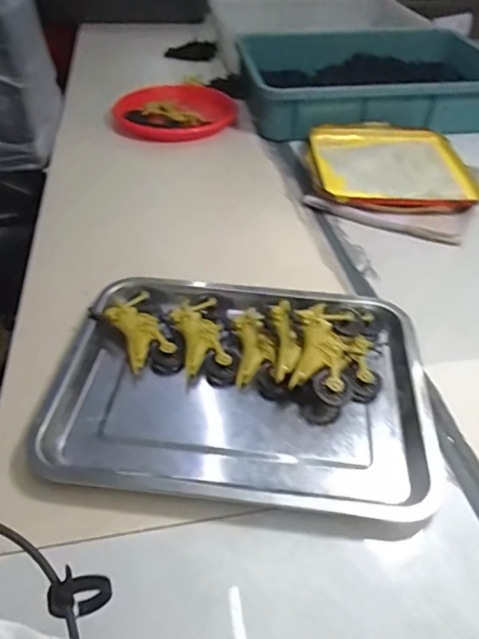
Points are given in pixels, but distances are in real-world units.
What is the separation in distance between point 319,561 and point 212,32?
1447mm

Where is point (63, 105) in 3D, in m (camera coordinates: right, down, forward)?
(-0.374, -0.452, 1.030)

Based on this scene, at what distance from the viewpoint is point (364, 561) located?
371 millimetres

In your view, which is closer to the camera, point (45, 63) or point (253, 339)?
point (253, 339)

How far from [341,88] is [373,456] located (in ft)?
2.367

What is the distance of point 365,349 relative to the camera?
1.669 feet

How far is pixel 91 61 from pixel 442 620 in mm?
1317

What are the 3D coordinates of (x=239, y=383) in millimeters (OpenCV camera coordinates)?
(0, 63, 478)

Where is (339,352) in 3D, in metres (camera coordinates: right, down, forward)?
(0.098, 0.032, 0.476)

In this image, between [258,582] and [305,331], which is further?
[305,331]

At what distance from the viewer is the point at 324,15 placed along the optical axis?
4.547ft

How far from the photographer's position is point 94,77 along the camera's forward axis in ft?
3.809

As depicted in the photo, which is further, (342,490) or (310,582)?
(342,490)

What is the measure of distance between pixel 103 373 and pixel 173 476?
0.135 m

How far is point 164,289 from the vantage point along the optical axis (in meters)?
0.562

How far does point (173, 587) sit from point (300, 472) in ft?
0.455

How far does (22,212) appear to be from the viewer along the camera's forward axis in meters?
0.815

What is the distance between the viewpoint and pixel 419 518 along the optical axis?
0.383 meters

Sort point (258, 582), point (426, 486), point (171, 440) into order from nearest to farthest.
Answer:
point (258, 582) < point (426, 486) < point (171, 440)

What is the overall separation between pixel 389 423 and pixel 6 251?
722 mm

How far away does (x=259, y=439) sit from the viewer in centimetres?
44.9

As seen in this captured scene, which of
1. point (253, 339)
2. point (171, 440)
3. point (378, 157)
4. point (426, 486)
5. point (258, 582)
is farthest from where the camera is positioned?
point (378, 157)

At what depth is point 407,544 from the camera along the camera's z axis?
0.379 meters
